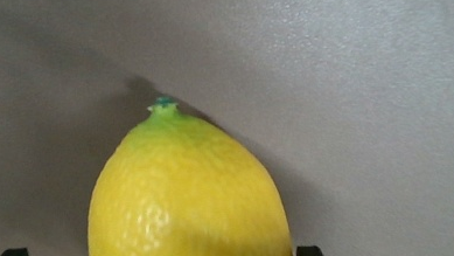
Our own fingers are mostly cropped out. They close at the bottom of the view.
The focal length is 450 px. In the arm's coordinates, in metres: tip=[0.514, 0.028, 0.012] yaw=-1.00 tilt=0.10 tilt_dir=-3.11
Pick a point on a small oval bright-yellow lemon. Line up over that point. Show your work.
Small oval bright-yellow lemon: pixel (189, 237)
Going straight down, the gripper lands at: (164, 254)
Gap right in the picture ≈ 0.011 m
Gap up in the picture ≈ 0.028 m
Picture right, in the arm's axes = (cos(yaw), sin(yaw)) = (cos(-1.00), sin(-1.00)) = (0.540, -0.841)
Picture up, in the arm's axes = (-sin(yaw), cos(yaw)) = (0.841, 0.540)
Move = gap right × picture right + gap up × picture up = 0.011 × (0.540, -0.841) + 0.028 × (0.841, 0.540) = (0.029, 0.006) m
Goal = tip + move = (0.514, 0.028) + (0.029, 0.006) = (0.543, 0.034) m
Distance to move = √(0.029² + 0.006²) = 0.030 m
Lined up before the move (within 0.02 m)? 0.030 ≥ 0.02, so no
